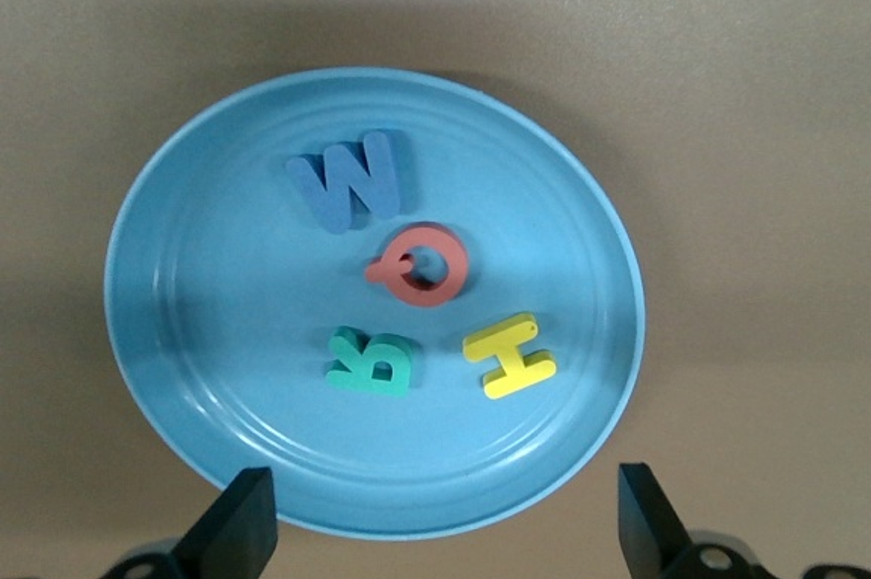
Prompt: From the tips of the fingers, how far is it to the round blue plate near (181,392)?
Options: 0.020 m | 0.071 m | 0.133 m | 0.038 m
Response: 0.133 m

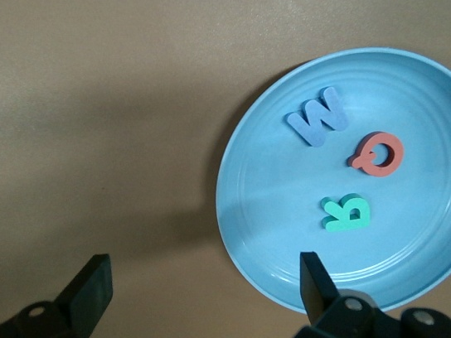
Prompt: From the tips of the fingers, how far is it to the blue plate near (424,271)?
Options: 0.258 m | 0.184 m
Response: 0.184 m

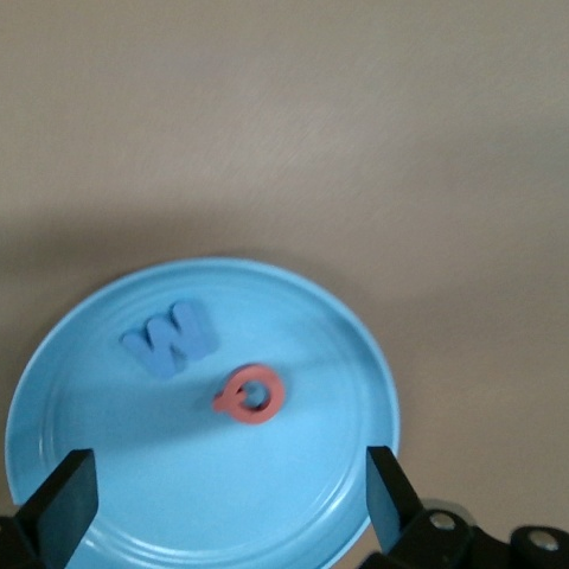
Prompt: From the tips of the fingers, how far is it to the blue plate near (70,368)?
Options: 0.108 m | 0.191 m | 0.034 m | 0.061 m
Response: 0.108 m

